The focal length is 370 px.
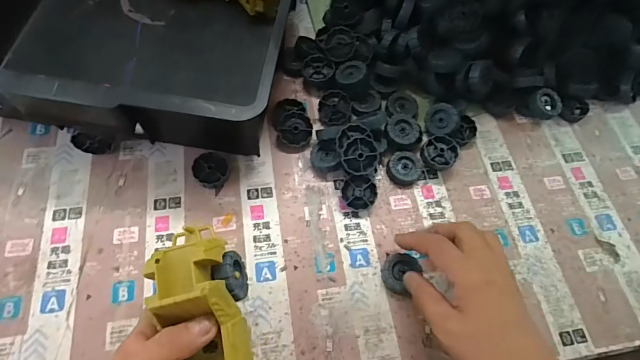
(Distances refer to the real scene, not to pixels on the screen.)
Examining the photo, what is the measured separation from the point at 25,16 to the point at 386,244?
510mm

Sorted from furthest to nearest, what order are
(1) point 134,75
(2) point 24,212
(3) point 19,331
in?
(1) point 134,75 → (2) point 24,212 → (3) point 19,331

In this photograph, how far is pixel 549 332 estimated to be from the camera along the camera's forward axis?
362 mm

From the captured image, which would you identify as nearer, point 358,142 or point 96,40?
point 358,142

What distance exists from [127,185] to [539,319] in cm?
44.0

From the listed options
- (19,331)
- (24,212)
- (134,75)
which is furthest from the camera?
(134,75)

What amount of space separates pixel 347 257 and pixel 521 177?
0.23m

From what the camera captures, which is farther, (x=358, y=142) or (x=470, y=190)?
(x=470, y=190)

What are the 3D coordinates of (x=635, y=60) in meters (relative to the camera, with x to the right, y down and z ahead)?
(0.399, -0.151, 0.470)

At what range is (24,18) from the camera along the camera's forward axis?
1.486 feet

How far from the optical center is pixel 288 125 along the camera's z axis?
420mm

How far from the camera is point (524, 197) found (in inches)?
16.69

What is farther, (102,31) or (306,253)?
(102,31)

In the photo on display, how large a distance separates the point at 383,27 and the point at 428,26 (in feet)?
0.18

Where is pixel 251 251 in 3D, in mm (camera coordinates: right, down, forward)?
(-68, 72, 374)

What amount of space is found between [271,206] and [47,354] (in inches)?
9.11

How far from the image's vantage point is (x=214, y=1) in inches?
20.24

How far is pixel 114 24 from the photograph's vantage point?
18.89 inches

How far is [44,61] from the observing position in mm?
449

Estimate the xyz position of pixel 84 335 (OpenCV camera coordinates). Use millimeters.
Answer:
(-207, 137, 328)

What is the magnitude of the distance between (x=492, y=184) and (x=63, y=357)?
45.9 centimetres

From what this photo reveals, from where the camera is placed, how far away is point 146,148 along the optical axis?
1.352 ft

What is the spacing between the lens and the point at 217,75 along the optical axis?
0.47 m
